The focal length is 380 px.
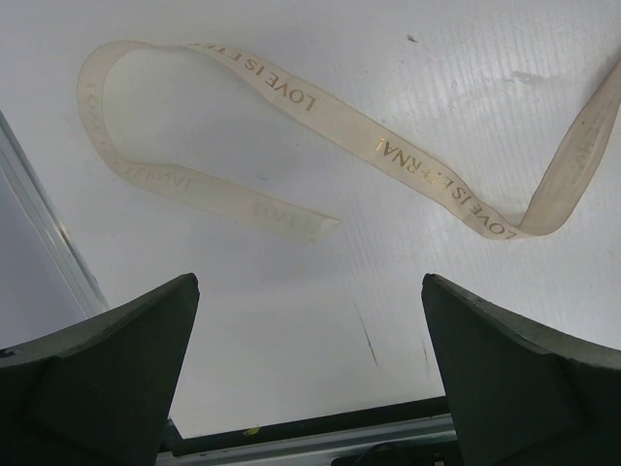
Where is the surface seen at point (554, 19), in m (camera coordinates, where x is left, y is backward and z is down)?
(-0.139, -0.217, -0.126)

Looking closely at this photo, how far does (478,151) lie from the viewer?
0.247 m

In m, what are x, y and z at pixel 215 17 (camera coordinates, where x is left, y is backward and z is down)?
(0.062, -0.239, -0.140)

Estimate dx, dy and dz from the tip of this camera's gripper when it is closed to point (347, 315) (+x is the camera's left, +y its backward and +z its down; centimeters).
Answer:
(-2.9, -15.2, 4.3)

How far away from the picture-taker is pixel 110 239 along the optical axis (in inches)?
12.02

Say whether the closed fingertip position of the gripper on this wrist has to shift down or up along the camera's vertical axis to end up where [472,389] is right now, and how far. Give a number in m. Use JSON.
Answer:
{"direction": "down", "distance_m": 0.024}

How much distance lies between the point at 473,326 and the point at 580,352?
0.030 metres

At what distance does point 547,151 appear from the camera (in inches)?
9.50

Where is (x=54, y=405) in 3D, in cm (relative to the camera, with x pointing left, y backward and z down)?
(4.7, -6.8, 3.0)

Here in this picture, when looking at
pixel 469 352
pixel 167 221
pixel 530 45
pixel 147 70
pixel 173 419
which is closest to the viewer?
pixel 469 352

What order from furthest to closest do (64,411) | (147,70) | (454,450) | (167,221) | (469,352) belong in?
(454,450), (167,221), (147,70), (469,352), (64,411)

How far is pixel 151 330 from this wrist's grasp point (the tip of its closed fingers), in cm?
6.1

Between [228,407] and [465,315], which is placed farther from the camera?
[228,407]

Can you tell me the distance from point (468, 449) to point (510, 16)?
23.1 centimetres

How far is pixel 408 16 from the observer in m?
0.226

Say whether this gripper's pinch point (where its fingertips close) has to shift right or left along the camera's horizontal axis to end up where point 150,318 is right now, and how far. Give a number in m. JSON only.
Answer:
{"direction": "left", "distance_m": 0.044}

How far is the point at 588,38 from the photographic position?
218 mm

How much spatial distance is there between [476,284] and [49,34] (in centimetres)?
34.7

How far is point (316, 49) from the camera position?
9.38 inches

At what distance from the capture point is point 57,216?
30.5 centimetres

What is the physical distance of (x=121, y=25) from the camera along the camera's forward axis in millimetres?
248

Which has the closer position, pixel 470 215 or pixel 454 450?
pixel 470 215

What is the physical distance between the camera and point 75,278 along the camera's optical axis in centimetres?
32.8

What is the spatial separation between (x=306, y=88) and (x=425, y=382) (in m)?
0.247

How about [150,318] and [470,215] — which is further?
[470,215]

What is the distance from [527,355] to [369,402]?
280mm

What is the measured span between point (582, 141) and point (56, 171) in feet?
1.218
